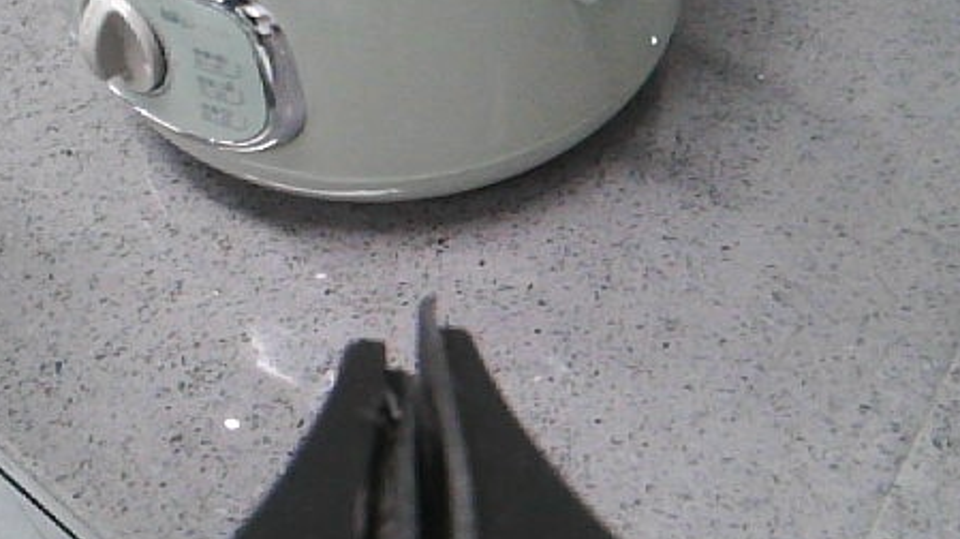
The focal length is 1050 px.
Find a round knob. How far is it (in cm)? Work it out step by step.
Pixel: (120, 45)
Endpoints: (82, 8), (159, 85)
Span in pixels = sqrt((159 - 82)^2 + (85 - 8)^2) = 109 px
Physical span: about 3.6 cm
Distance from the camera = focal length * physical span / span in pixels = 1050 * 3.6 / 109 = 34.7 cm
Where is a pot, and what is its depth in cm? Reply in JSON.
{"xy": [385, 56], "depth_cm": 32.7}
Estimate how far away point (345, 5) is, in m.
0.312
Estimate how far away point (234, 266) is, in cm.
39.2
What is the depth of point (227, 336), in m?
0.372
